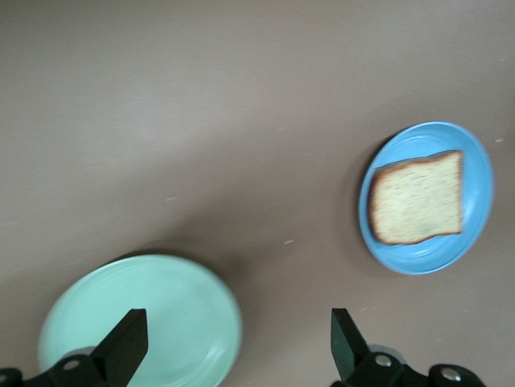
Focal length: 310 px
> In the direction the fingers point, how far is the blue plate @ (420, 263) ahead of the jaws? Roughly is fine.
26 cm or so.
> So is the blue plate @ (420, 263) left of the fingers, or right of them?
Right, as far as I can tell.
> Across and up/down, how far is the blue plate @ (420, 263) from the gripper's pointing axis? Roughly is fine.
The gripper should go 23 cm right and 5 cm down.
